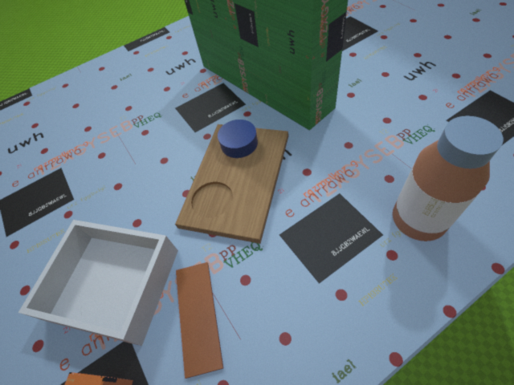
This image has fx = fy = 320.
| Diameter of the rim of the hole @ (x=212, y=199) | 39 millimetres |
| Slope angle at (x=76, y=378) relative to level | 1° |
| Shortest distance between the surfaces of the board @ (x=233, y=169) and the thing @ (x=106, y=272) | 20 millimetres |
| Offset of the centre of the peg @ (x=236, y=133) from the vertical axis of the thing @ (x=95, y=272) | 172 millimetres |
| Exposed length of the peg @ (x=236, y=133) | 15 millimetres |
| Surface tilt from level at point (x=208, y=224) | 0° |
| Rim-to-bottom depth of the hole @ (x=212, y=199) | 4 millimetres |
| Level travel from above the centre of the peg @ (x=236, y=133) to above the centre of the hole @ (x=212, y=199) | 69 millimetres |
